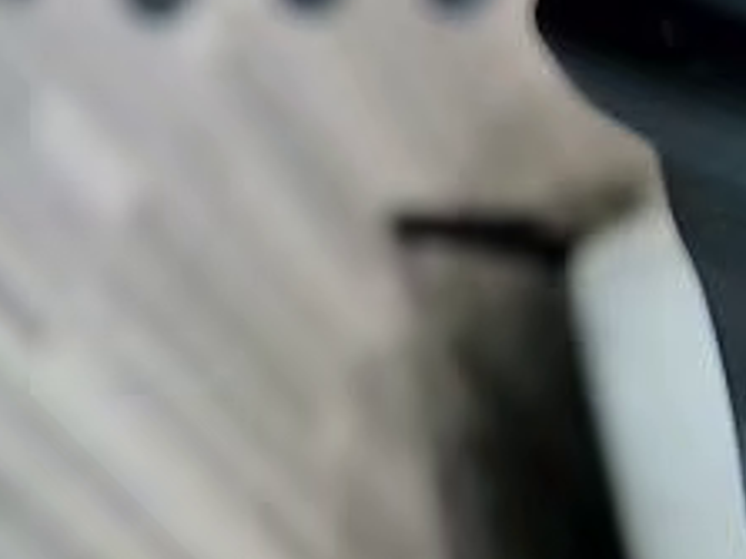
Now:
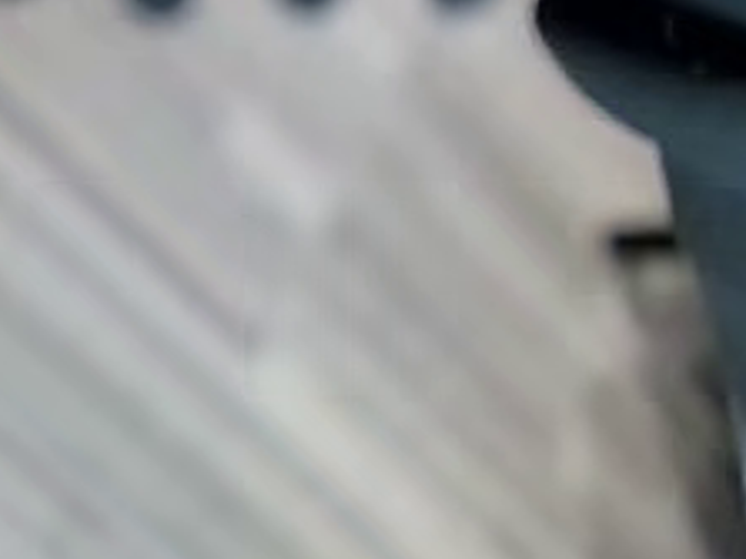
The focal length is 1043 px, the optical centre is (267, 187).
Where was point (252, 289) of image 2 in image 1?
[45, 278]
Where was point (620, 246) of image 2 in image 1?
[404, 229]
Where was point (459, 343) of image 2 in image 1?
[244, 328]
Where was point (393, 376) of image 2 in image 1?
[177, 363]
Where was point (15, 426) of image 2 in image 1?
out of view
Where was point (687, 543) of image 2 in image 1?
[425, 509]
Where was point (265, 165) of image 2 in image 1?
[71, 149]
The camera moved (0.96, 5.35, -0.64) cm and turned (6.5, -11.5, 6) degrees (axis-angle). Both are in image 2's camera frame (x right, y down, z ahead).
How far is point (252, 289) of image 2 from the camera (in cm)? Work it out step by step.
Same point in image 1: (45, 278)
Lens distortion: small
Corrected for the turn = (45, 278) rotated by (-6.5, 11.5, -6) degrees = (272, 408)
Disparity in y = 408 - 289 = 119 px
Pixels from centre = 408 - 187 = 221 px
Depth = (focal length × move down - pixels from centre × move ahead) / disparity = (1043 × 5.35 - 221 × (-0.64)) / 119 = (5580.05 - (-141.44)) / 119 = 5721.49 / 119 = 48.1 cm
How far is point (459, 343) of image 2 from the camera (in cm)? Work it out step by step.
Same point in image 1: (244, 328)
Lens distortion: small
Corrected for the turn = (244, 328) rotated by (-6.5, 11.5, -6) degrees = (479, 445)
Disparity in y = 445 - 343 = 102 px
Pixels from centre = 445 - 187 = 258 px
Depth = (focal length × move down - pixels from centre × move ahead) / disparity = (1043 × 5.35 - 258 × (-0.64)) / 102 = (5580.05 - (-165.12)) / 102 = 5745.17 / 102 = 56.3 cm
